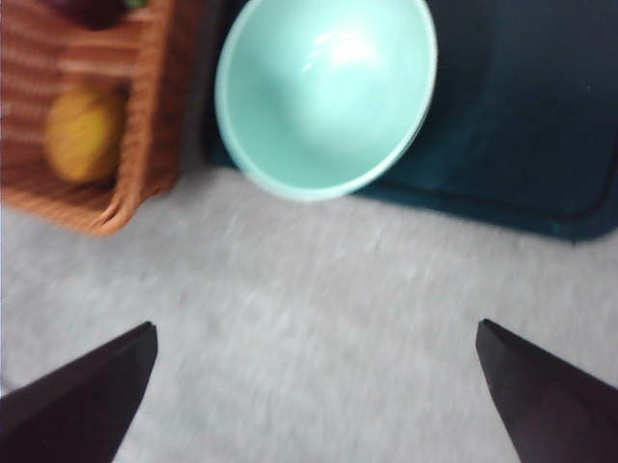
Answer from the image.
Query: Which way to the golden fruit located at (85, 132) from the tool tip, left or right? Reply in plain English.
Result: Relative to the gripper, the golden fruit located at (85, 132) is on the left.
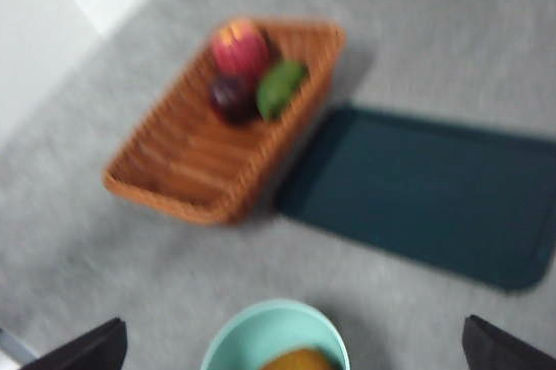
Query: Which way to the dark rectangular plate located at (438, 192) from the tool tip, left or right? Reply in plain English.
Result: Relative to the gripper, the dark rectangular plate located at (438, 192) is on the right.
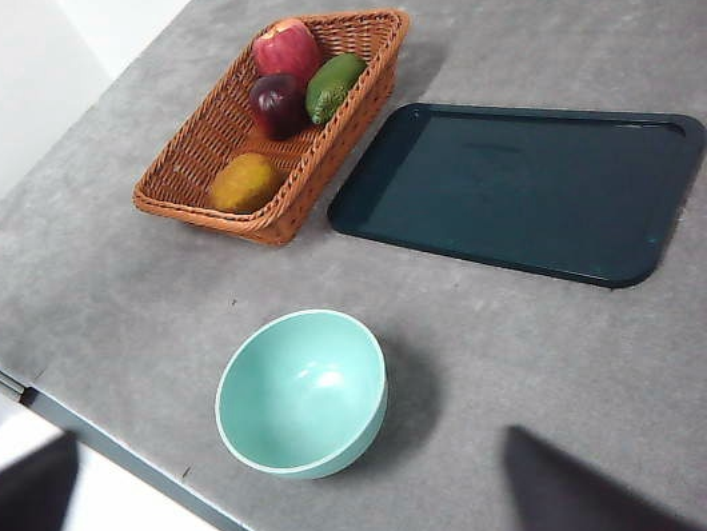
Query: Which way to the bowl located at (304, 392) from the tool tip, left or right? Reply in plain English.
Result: Relative to the gripper, the bowl located at (304, 392) is on the right.
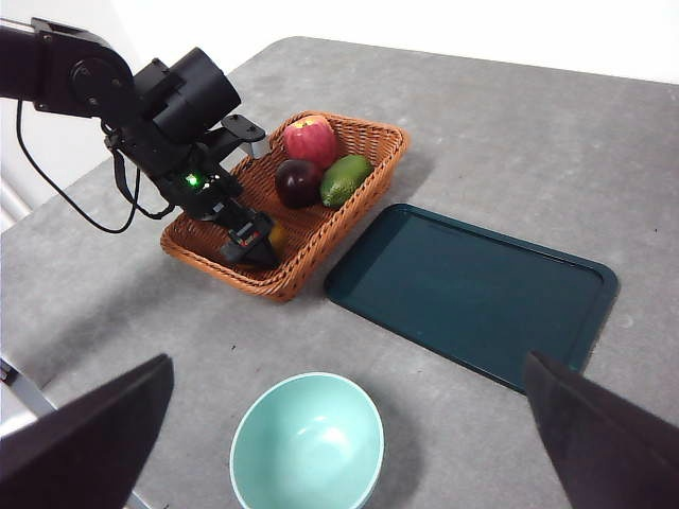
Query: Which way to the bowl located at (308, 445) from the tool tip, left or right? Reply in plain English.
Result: Relative to the gripper, the bowl located at (308, 445) is on the left.
